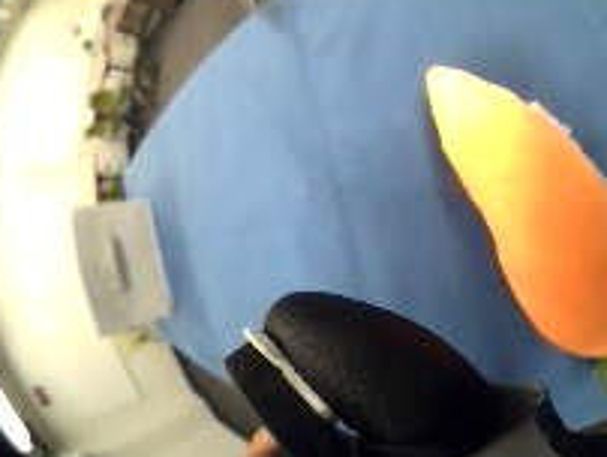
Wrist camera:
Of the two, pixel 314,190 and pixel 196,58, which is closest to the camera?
Pixel 314,190.
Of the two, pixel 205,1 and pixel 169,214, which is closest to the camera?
Pixel 169,214.
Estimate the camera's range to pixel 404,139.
4.5 in.
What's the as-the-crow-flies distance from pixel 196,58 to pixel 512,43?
84.4 in.
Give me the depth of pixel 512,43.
2.4 in.
